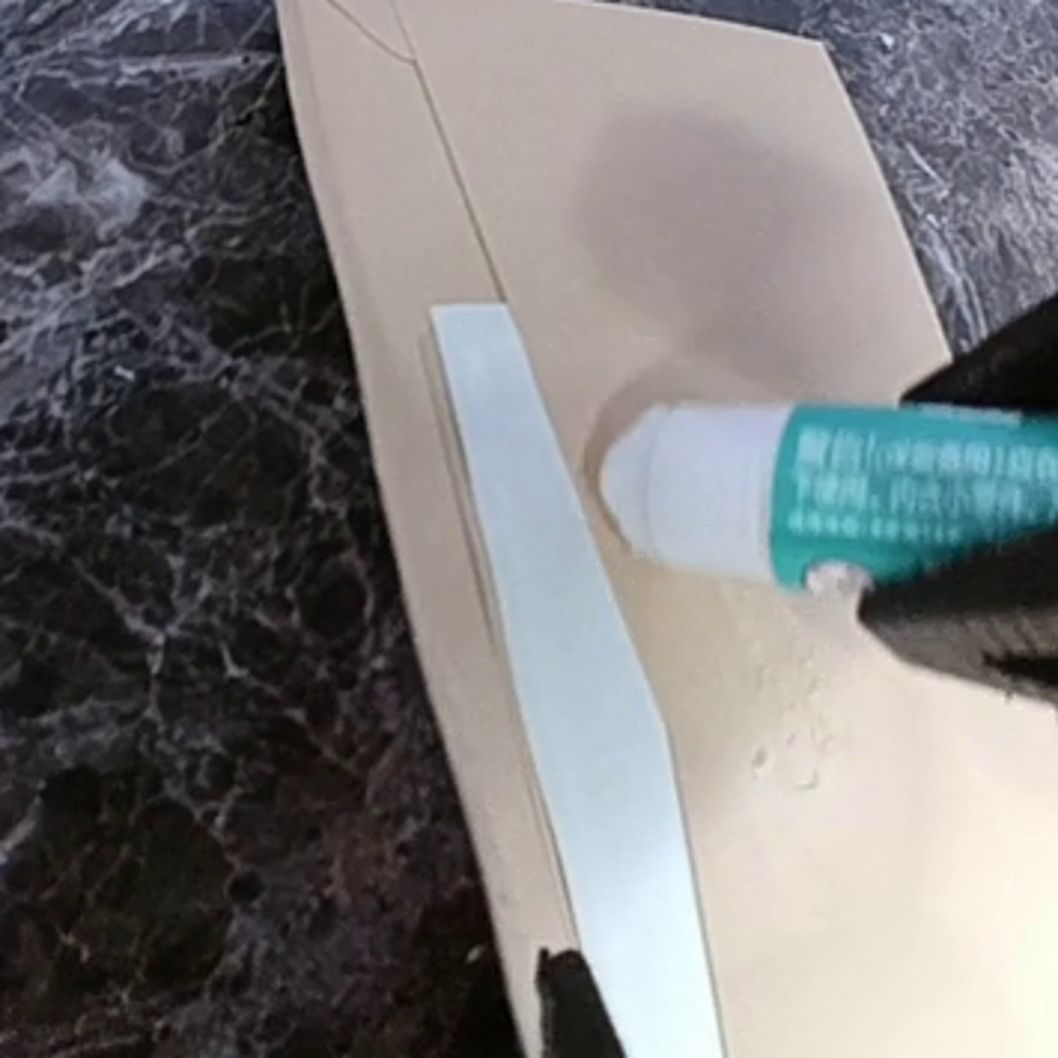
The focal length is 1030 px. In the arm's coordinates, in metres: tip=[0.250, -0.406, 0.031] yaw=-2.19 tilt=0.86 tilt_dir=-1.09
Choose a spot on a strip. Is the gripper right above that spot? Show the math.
Strip: pixel (582, 657)
Where the gripper would land: (464, 967)
Offset right in the picture ~ 0.015 m
Offset up in the picture ~ 0.036 m
Picture right, in the arm's axes = (cos(yaw), sin(yaw)) = (cos(-2.19), sin(-2.19)) = (-0.580, -0.814)
Picture up, in the arm's axes = (-sin(yaw), cos(yaw)) = (0.814, -0.580)
Move = offset right * picture right + offset up * picture up = 0.015 * (-0.580, -0.814) + 0.036 * (0.814, -0.580) = (0.021, -0.033) m
New position = tip + move = (0.250, -0.406) + (0.021, -0.033) = (0.271, -0.439) m
Length of the move = sqrt(0.021**2 + (-0.033)**2) = 0.039 m
Lined up (within 0.02 m)? 0.039 >= 0.02, so no
